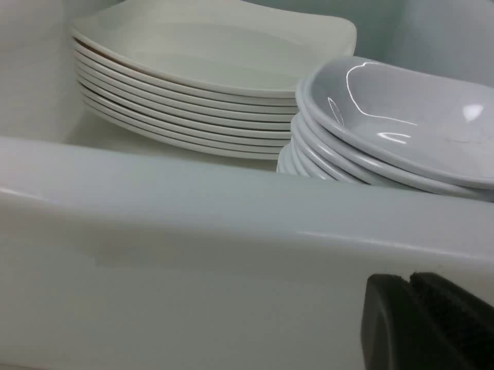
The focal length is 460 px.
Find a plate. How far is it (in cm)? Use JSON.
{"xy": [100, 71], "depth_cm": 37.0}
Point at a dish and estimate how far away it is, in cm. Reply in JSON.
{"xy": [431, 122], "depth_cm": 26.4}
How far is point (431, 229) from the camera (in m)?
0.126
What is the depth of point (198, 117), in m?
0.363
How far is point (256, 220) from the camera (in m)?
0.128
